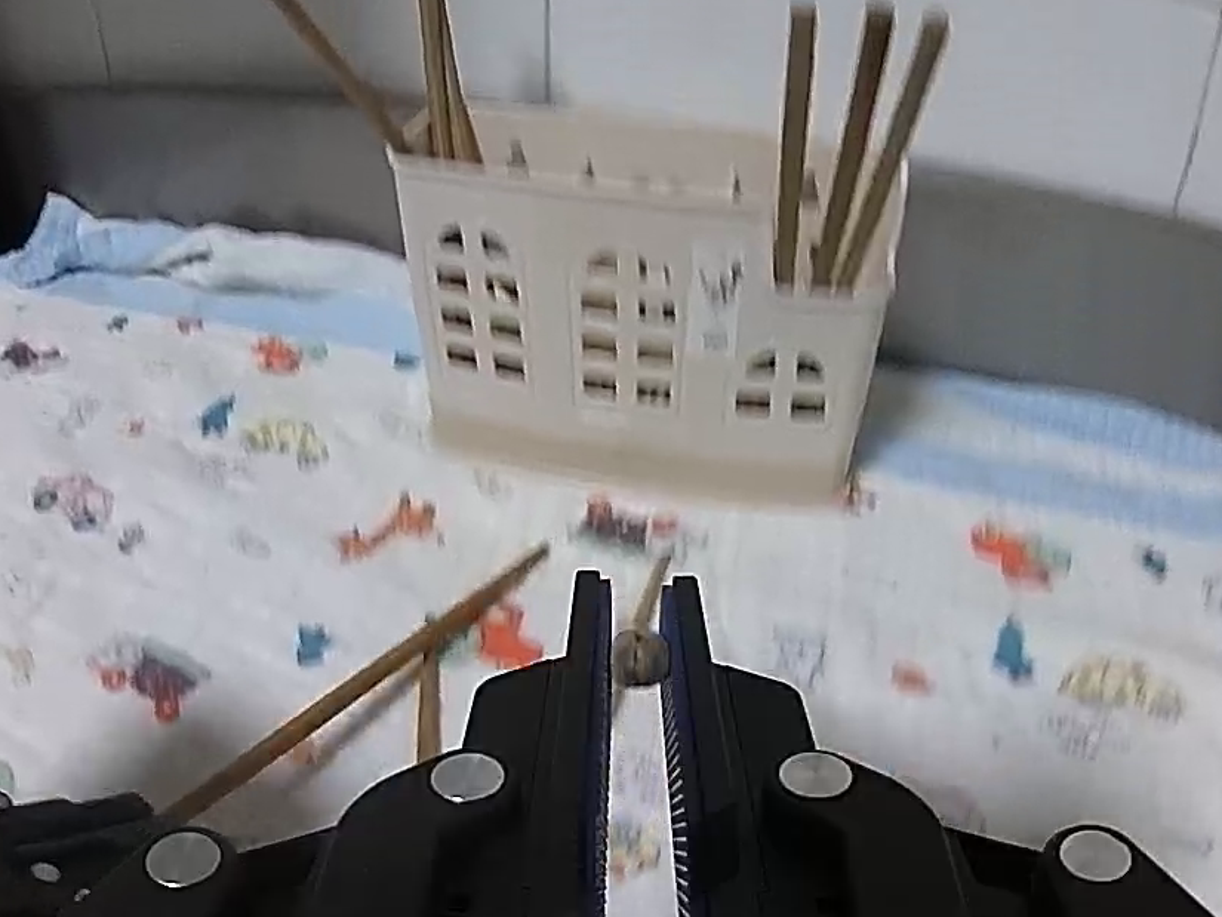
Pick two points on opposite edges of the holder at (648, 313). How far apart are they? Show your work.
True size ≈ 18.8 cm
Edges: (410, 272), (880, 334)
Apparent size = √((880 − 410)² + (334 − 272)²) = 474 px
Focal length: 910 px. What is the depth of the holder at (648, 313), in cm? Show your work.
Distance = focal length × true size ÷ apparent size = 910 × 18.8 ÷ 474 = 36.1 cm
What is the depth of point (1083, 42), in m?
0.369
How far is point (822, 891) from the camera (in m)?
0.068
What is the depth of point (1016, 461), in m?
0.412
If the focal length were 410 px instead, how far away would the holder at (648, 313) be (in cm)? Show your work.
Distance = focal length × true size ÷ apparent size = 410 × 18.8 ÷ 474 = 16.3 cm
